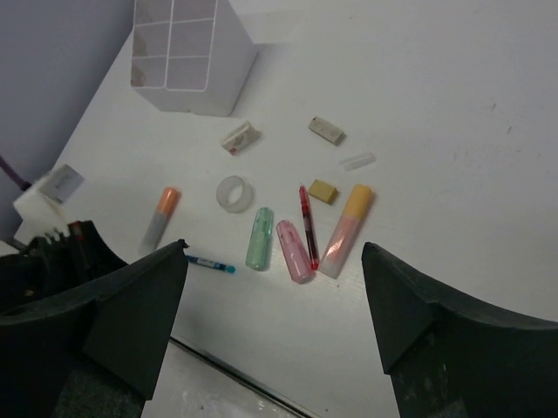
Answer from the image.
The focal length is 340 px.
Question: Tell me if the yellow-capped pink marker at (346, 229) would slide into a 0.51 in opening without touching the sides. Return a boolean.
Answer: false

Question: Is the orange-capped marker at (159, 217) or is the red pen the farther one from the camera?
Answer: the orange-capped marker

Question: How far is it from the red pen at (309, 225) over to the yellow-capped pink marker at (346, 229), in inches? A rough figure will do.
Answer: 2 in

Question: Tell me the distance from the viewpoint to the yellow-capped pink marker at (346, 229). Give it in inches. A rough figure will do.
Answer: 16 in

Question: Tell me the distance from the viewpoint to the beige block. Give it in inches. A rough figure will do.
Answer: 17 in

